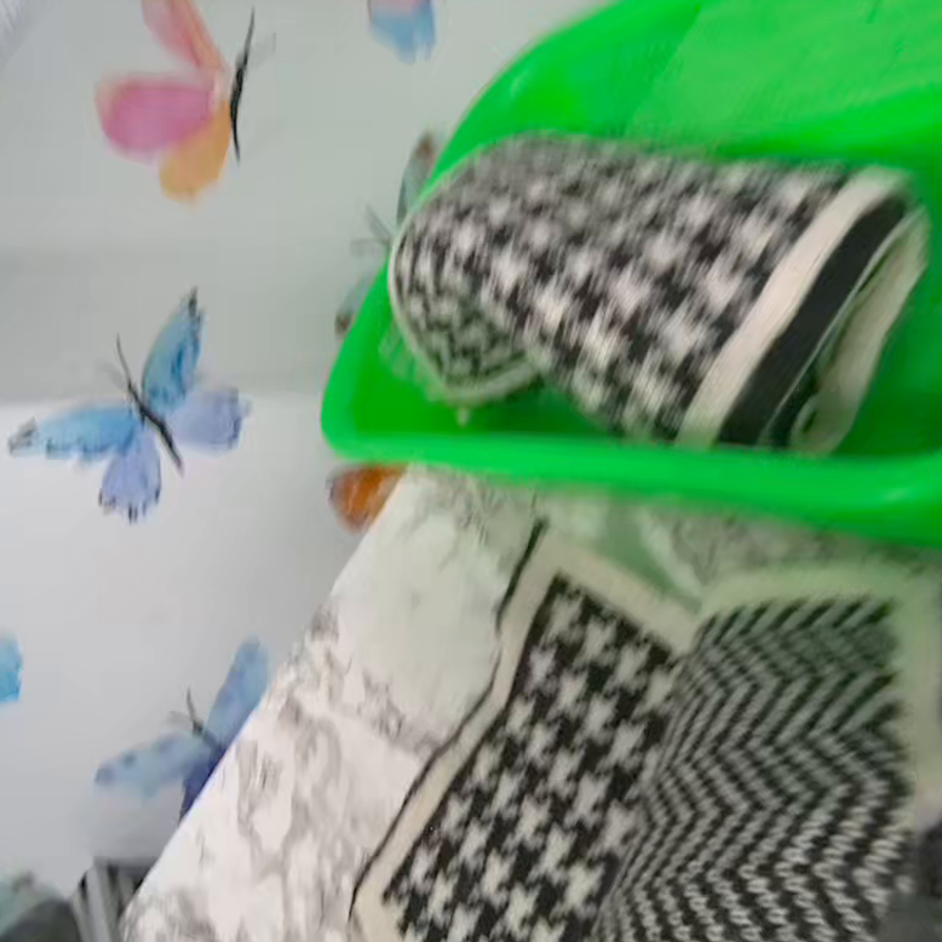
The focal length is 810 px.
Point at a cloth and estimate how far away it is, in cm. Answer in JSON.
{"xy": [696, 293], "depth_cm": 29.7}
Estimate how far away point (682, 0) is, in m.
0.407
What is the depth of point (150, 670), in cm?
56.7
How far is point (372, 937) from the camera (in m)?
0.372
